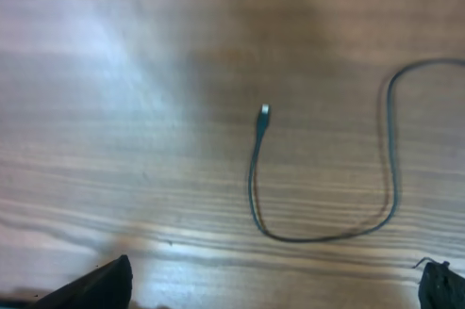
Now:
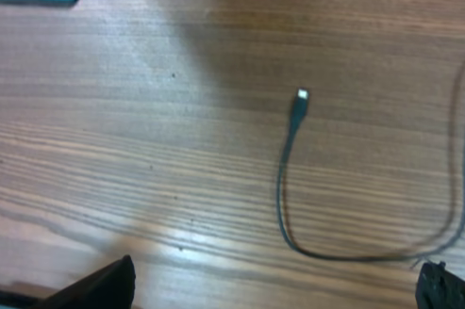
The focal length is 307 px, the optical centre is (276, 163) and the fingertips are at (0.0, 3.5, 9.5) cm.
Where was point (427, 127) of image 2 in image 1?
[361, 130]
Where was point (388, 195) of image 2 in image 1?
[337, 185]
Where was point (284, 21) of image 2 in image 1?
[248, 54]
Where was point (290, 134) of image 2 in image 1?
[257, 140]
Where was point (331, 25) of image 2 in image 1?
[283, 57]
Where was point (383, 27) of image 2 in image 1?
[321, 58]
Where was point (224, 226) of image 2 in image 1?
[206, 221]
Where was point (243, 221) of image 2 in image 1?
[223, 215]
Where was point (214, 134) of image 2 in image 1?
[196, 144]
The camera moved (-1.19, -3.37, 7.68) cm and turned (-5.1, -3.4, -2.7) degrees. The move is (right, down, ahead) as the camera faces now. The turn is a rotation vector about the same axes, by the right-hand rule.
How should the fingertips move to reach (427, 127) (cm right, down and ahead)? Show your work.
Same point in image 1: (361, 130)
Lens distortion: small
With the camera's turn undone = (361, 130) rotated by (5.1, 3.4, 2.7) degrees = (384, 106)
Shift in x = 384 − 427 = -43 px
Pixels from centre = 384 − 276 = 108 px
Depth = (focal length × move right − pixels from centre × move ahead) / shift = (307 × (-1.19) − 108 × 7.68) / (-43) = (-365.33 − 829.44) / (-43) = -1194.77 / (-43) = 27.8 cm
Right of the camera ≈ 13.8 cm
Down from the camera ≈ -3.3 cm
From the fingertips = (right, down, depth) − fingertips = (13.8, -3.3, 27.8) − (0.0, 3.5, 9.5) = (13.8, -6.8, 18.3) cm
Would the fingertips close on that exact spot? no
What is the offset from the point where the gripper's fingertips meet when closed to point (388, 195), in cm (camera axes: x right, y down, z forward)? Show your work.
Same point in image 1: (337, 185)
Lens distortion: small
With the camera's turn undone = (337, 185) rotated by (5.1, 3.4, 2.7) degrees = (356, 161)
Shift in y = 161 − 195 = -34 px
Pixels from centre = 161 − 163 = -2 px
Depth = (focal length × move down − pixels from centre × move ahead) / shift = (307 × (-3.37) − (-2) × 7.68) / (-34) = (-1034.59 − (-15.36)) / (-34) = -1019.23 / (-34) = 30.0 cm
Right of the camera = (x − centre x) × depth / focal length = (388 − 276) × 30.0 / 307 = 10.9 cm
Down from the camera = (y − centre y) × depth / focal length = (195 − 163) × 30.0 / 307 = 3.1 cm
From the fingertips = (right, down, depth) − fingertips = (10.9, 3.1, 30.0) − (0.0, 3.5, 9.5) = (10.9, -0.4, 20.5) cm
Would the fingertips close on that exact spot? no
